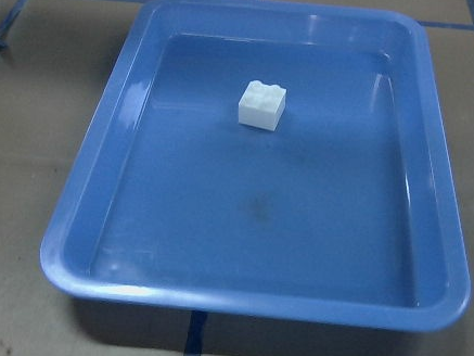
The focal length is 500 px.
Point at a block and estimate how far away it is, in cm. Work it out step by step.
Pixel: (261, 103)
Edge pixels: (239, 99), (284, 110)
Apparent size = √((284 - 239)² + (110 - 99)²) = 46 px
Actual size ≈ 3.8 cm
Depth = focal length × actual size / apparent size = 500 × 3.8 / 46 = 41.3 cm
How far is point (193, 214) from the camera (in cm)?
36.7
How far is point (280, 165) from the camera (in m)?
0.400
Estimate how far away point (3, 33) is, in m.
0.500
